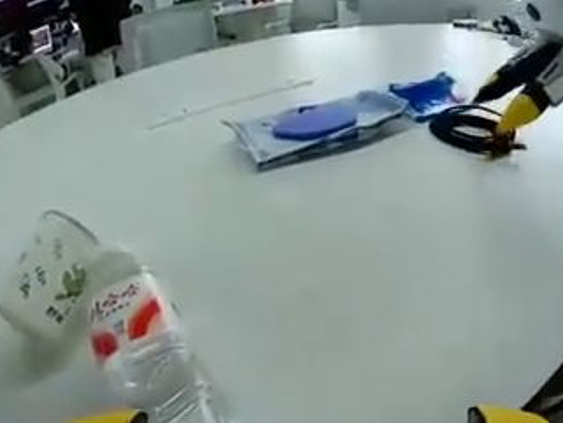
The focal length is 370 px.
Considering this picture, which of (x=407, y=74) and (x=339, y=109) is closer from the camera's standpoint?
(x=339, y=109)

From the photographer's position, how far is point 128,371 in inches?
5.76

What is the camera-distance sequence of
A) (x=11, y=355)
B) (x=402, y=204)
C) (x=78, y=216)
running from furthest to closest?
(x=78, y=216) → (x=402, y=204) → (x=11, y=355)

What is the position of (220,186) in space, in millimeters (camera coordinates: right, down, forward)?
(-62, -25, 369)

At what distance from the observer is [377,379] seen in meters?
0.181

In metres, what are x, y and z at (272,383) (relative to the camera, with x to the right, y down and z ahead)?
(-0.006, 0.094, 0.189)

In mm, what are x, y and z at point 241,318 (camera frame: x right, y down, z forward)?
(-26, 68, 230)

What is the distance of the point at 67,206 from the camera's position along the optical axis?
1.269 feet

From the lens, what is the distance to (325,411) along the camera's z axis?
0.171 meters

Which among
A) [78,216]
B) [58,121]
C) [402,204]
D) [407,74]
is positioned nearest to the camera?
[402,204]

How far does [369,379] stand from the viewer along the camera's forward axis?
18.3 centimetres

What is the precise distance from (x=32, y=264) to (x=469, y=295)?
29.5cm

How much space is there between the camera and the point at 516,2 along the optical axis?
1822 millimetres

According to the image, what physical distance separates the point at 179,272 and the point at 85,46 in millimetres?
2705

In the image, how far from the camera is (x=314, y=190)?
34.4cm

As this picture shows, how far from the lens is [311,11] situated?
2.908m

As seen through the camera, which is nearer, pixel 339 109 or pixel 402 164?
pixel 402 164

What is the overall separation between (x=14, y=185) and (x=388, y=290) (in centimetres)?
56.7

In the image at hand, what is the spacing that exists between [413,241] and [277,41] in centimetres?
98.8

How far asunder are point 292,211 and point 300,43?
853 millimetres

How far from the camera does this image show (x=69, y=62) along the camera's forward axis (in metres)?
2.589

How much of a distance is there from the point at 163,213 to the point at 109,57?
8.516 ft

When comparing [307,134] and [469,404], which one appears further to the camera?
[307,134]
